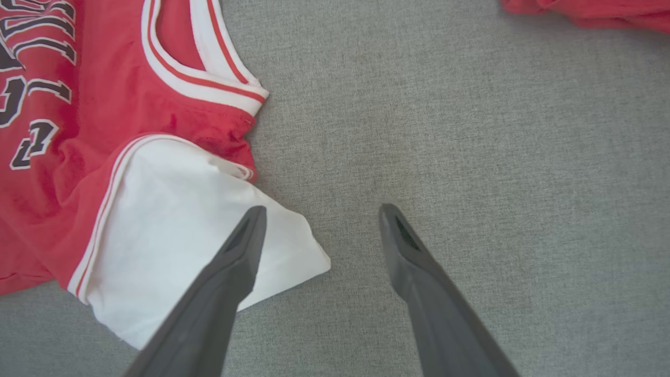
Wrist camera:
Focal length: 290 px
Question: Give me the direct distance from the point at <81, 374> to the point at <240, 140>. Report lengths in inches. Use a full sentence.
Answer: The point at <240, 140> lies at a distance from the point at <81, 374> of about 7.3 in.

Question: does the point at <416, 95> sit further than 10 in away from the lens
Write 1 for yes and 0 for no.
Answer: 0

Question: What's the z-distance of the point at <99, 191> from the camera, in inches? Use a full sentence.
Answer: The point at <99, 191> lies at roughly 5.9 in from the camera.

Question: I'm checking: the point at <557, 70> further than 11 in from the camera? Write 1 for yes and 0 for no.
Answer: 0

Question: Using depth, how far is the point at <557, 70> from the point at <265, 285>, in inches? Use a full sentence.
Answer: The point at <557, 70> and the point at <265, 285> are 7.9 in apart.

